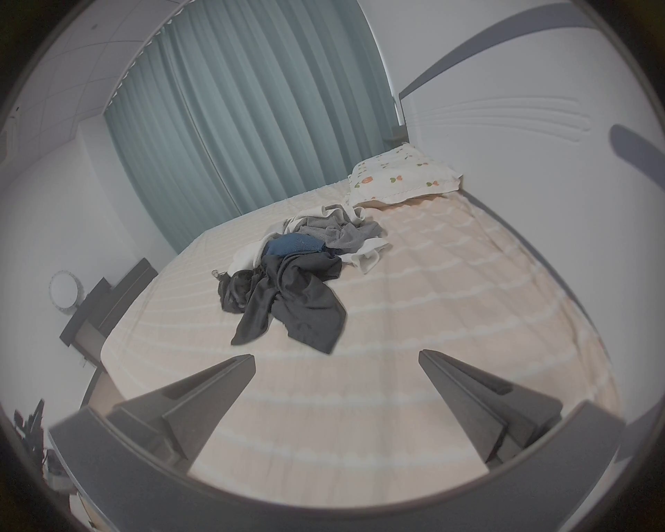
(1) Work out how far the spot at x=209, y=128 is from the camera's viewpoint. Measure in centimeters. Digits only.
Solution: 123.0
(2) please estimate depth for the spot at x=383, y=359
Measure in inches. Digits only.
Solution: 9.5
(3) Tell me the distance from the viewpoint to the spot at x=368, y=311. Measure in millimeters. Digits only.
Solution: 317
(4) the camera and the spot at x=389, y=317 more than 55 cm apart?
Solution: no
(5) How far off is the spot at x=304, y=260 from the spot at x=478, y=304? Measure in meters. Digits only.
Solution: 0.345
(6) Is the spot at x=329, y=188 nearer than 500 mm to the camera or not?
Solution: no
